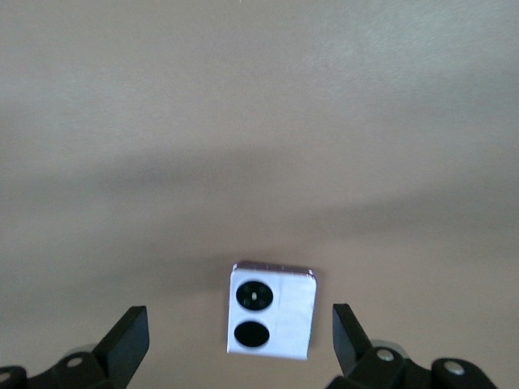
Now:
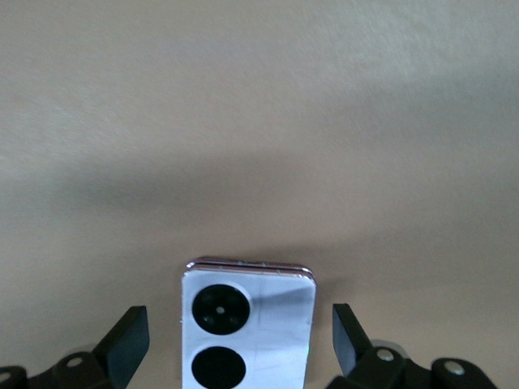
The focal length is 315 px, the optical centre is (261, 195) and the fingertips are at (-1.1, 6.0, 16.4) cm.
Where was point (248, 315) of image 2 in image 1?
[272, 300]
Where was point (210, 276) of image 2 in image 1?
[248, 275]
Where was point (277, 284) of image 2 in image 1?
[291, 281]
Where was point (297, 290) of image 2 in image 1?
[304, 286]
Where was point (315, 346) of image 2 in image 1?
[315, 324]
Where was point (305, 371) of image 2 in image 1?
[309, 340]
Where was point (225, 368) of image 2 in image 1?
[256, 334]
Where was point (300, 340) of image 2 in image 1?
[305, 319]
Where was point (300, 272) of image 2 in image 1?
[307, 274]
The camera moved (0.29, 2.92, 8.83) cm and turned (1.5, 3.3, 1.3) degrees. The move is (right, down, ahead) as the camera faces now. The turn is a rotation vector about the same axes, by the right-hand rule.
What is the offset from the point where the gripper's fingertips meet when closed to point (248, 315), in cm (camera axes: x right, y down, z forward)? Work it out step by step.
In image 1: (272, 300)
Lens distortion: small
Corrected for the turn = (272, 300) rotated by (-1.5, -3.3, -1.3) degrees = (256, 309)
Parallax in x = 256 − 248 = 8 px, too small to triangulate
Depth by eye ≈ 16.5 cm
Right of the camera = (x − centre x) × depth / focal length = (248 − 261) × 16.5 / 315 = -0.7 cm
Down from the camera = (y − centre y) × depth / focal length = (315 − 195) × 16.5 / 315 = 6.3 cm
Offset = (right, down, depth) − fingertips = (-0.7, 6.3, 16.5) − (-1.1, 6.0, 16.4) = (0.4, 0.3, 0.1) cm
Would closing now pinch that exact spot? yes
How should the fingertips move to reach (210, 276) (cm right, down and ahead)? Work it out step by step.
In image 1: (248, 275)
Lens distortion: small
Corrected for the turn = (248, 275) rotated by (-1.5, -3.3, -1.3) degrees = (232, 285)
Parallax in x = 232 − 210 = 22 px
Pixels from centre = 232 − 261 = -29 px
Depth = (focal length × move right − pixels from centre × move ahead) / parallax = (315 × 0.29 − (-29) × 8.83) / 22 = (91.35 − (-256.07)) / 22 = 347.42 / 22 = 15.8 cm
Right of the camera = (x − centre x) × depth / focal length = (210 − 261) × 15.8 / 315 = -2.6 cm
Down from the camera = (y − centre y) × depth / focal length = (276 − 195) × 15.8 / 315 = 4.1 cm
Offset = (right, down, depth) − fingertips = (-2.6, 4.1, 15.8) − (-1.1, 6.0, 16.4) = (-1.5, -1.9, -0.6) cm
Would closing now pinch that exact spot? no
